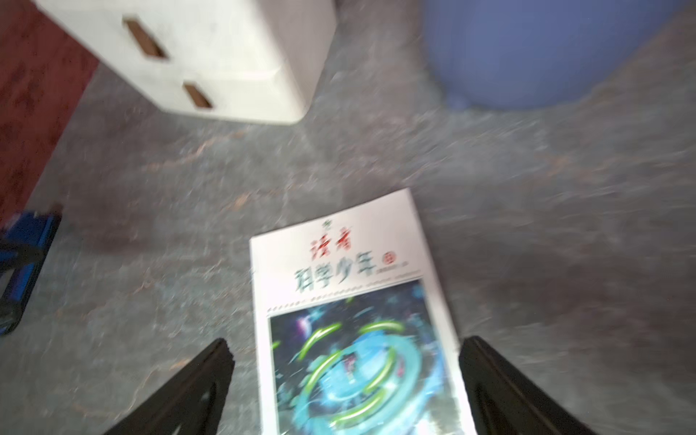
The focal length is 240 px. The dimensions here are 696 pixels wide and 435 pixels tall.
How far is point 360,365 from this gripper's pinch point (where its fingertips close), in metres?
0.16

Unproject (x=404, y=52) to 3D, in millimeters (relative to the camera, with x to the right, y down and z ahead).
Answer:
(86, -211, 342)

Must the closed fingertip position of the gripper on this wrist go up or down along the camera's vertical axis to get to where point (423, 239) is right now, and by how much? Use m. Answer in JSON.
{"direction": "up", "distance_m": 0.025}

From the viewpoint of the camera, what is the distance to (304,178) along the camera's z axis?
30.9 centimetres

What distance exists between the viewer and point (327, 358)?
23.6 cm

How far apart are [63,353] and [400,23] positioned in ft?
1.99

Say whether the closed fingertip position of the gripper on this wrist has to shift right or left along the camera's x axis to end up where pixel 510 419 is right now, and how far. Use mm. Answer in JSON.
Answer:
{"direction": "right", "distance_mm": 46}

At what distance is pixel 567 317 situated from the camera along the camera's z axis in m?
0.21

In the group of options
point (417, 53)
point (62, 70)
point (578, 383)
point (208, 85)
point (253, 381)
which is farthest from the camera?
point (62, 70)

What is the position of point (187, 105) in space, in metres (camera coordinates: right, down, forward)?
(-0.234, -0.151, 0.366)

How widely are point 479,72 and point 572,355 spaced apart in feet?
0.81

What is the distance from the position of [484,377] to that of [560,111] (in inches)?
12.41

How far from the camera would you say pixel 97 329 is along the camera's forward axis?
0.30m

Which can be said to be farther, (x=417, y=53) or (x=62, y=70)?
(x=62, y=70)

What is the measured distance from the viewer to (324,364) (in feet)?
0.77

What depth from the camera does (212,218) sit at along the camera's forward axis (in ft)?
1.04

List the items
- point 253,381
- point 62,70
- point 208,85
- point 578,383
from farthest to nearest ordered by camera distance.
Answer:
point 62,70 → point 208,85 → point 253,381 → point 578,383

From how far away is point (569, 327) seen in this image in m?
0.21

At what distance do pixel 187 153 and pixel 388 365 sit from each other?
0.37m

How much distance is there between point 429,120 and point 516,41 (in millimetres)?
114

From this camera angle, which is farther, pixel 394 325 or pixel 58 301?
pixel 58 301

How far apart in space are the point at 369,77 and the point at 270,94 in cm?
13.9

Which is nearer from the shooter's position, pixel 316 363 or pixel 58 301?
pixel 316 363

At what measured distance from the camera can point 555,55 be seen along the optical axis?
0.633ft

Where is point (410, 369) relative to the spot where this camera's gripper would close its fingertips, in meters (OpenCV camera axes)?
(0.061, 0.081, 0.127)

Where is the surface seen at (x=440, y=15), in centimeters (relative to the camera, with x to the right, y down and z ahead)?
(8.9, -16.9, 22.3)

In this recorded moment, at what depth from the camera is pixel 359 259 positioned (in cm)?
26.1
